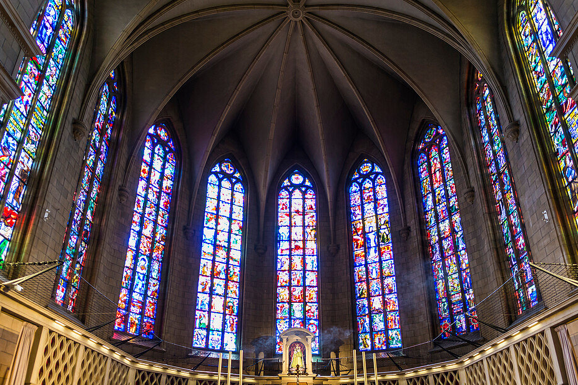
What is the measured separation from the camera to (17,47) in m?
10.4

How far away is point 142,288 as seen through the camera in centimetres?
1785

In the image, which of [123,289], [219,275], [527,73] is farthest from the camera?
[219,275]

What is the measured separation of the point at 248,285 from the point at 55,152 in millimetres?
9677

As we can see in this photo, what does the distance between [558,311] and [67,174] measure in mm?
12191

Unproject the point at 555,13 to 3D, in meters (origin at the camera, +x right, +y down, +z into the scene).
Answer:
(5.66, -3.81, 11.09)

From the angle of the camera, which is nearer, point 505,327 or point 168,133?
point 505,327

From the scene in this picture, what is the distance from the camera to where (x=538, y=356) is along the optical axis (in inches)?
460

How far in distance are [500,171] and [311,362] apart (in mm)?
8457

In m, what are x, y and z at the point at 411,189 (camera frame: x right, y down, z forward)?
(4.87, -0.11, 20.82)

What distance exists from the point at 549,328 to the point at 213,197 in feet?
46.4

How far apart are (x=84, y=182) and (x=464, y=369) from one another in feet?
41.4

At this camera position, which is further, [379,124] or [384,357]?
[379,124]

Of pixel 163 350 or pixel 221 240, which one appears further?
pixel 221 240

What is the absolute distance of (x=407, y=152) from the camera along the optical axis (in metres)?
21.9

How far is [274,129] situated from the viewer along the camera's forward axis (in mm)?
22641

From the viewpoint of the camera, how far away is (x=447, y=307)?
17783 mm

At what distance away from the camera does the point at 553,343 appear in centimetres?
1098

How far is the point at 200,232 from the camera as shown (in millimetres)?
20648

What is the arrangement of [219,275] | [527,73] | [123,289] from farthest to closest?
1. [219,275]
2. [123,289]
3. [527,73]

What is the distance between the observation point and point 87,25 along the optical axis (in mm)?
15033

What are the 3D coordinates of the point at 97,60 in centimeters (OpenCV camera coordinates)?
(-555, -382, 1528)

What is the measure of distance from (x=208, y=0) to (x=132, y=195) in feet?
23.6
